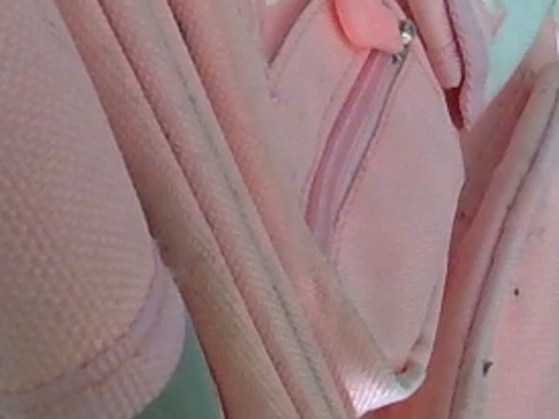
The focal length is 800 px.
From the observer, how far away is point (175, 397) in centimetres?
6.1

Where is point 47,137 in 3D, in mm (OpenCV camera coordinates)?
(-17, -5, 56)

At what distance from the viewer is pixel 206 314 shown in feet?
0.325

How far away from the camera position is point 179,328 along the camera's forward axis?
6.3cm

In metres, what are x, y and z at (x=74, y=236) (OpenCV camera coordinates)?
(-0.015, 0.002, 0.057)

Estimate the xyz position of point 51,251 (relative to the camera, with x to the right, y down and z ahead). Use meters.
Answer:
(-0.016, 0.003, 0.055)

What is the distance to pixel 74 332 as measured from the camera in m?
0.056

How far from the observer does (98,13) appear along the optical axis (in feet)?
0.267

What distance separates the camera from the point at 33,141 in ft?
0.179

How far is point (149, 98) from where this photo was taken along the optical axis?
0.292 feet

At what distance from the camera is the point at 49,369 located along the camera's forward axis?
5.6 centimetres

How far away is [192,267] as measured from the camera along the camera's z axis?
9.6 cm
